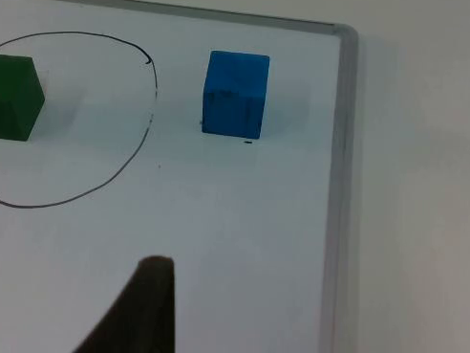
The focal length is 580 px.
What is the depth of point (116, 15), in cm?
59.1
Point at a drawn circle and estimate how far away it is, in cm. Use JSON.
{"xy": [120, 55], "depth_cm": 55.2}
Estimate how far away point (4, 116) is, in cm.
46.0
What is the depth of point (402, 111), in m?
0.509
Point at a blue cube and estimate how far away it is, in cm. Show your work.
Position in the image: (237, 76)
Endpoints: (229, 135), (239, 53)
Apparent span = sqrt((239 - 229)**2 + (135 - 53)**2) = 83 px
True span ~ 6.7 cm
Depth = focal length * true span / apparent span = 580 * 6.7 / 83 = 46.8 cm
